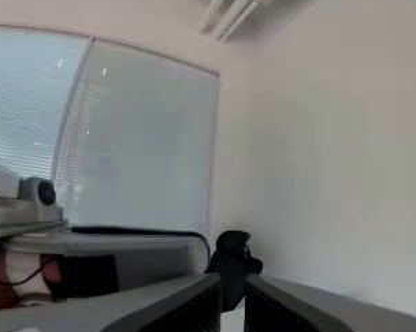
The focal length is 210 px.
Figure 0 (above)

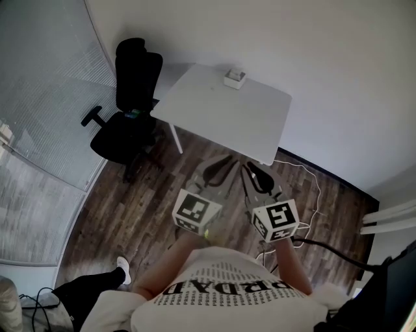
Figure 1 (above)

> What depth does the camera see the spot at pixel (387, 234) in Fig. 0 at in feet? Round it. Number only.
2
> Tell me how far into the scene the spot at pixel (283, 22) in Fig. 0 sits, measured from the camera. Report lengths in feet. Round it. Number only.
5
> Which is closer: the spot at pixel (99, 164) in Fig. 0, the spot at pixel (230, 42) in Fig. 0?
spot at pixel (99, 164) in Fig. 0
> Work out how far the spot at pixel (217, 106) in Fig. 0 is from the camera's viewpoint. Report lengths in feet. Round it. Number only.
6
